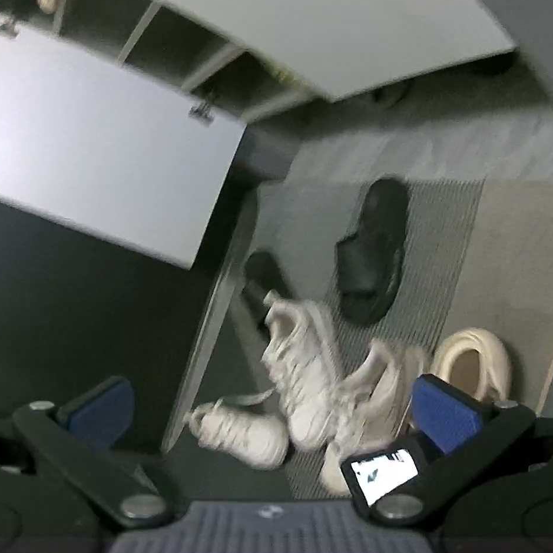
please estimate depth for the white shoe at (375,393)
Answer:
From the viewpoint of this photo, the white shoe at (375,393) is 589 millimetres away.
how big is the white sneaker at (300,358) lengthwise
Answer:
Measured end to end, the white sneaker at (300,358) is approximately 270 millimetres.
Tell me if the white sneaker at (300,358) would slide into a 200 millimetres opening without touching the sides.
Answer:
Yes.
